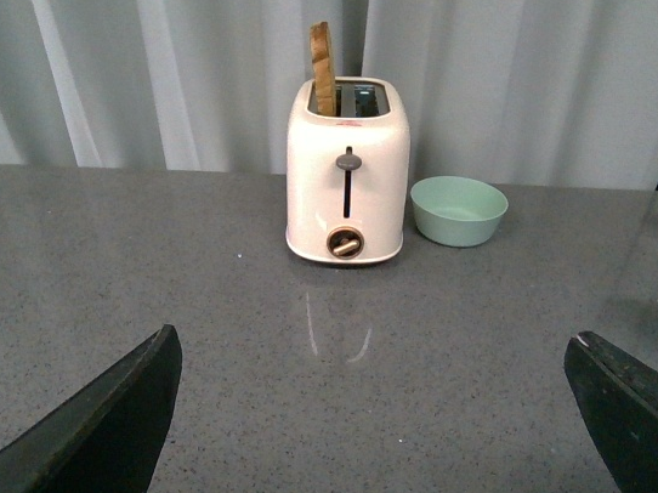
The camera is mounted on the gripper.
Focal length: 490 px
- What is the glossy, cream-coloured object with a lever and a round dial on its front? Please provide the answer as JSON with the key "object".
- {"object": "toaster"}
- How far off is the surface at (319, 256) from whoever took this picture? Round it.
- 0.53 m
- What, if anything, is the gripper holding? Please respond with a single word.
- Nothing
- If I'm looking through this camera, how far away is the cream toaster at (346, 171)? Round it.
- 0.47 m
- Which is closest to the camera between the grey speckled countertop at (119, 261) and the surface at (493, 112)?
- the grey speckled countertop at (119, 261)
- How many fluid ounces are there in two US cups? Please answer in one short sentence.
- There are 16 US fluid ounces in two US cups.
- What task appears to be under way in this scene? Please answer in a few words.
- Toasting bread
